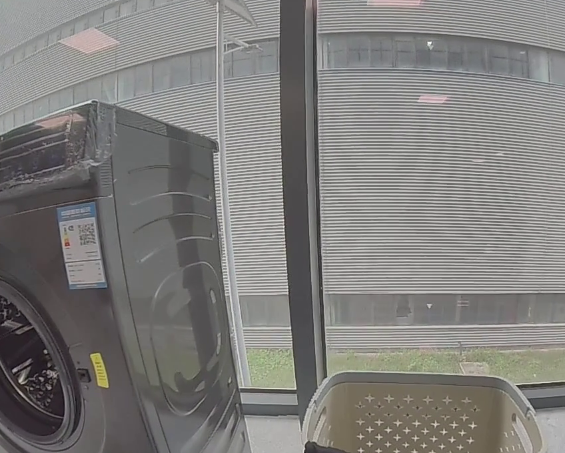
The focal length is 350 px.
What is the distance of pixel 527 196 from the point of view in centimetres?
86.1

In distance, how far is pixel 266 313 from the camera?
106.4cm

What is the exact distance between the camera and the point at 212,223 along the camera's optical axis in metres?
0.791

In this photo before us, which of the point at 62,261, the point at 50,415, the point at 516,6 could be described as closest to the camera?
the point at 62,261

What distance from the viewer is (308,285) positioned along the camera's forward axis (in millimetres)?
926

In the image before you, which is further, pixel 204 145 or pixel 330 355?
pixel 330 355

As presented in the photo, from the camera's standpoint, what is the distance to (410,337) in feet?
3.219

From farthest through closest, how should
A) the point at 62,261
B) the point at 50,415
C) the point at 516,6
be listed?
the point at 516,6
the point at 50,415
the point at 62,261

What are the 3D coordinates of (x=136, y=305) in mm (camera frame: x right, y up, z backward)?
(-215, -106, -487)

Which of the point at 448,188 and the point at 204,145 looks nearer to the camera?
the point at 204,145

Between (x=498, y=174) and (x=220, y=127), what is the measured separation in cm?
80.6

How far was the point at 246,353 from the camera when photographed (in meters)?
1.098

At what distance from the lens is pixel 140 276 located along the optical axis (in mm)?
509

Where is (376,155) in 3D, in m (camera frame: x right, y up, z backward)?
(0.252, 0.202, -0.940)

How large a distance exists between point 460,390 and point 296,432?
59.4 centimetres

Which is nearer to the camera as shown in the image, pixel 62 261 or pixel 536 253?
pixel 62 261

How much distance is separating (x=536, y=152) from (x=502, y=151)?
11.0 centimetres

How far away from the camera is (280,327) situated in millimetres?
1059

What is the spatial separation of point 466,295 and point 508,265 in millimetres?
160

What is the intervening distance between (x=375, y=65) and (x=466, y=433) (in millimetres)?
946

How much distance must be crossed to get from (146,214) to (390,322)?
76.6cm

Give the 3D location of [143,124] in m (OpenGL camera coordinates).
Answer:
(-0.217, 0.162, -0.542)

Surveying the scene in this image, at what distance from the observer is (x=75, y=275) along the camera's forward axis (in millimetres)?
454
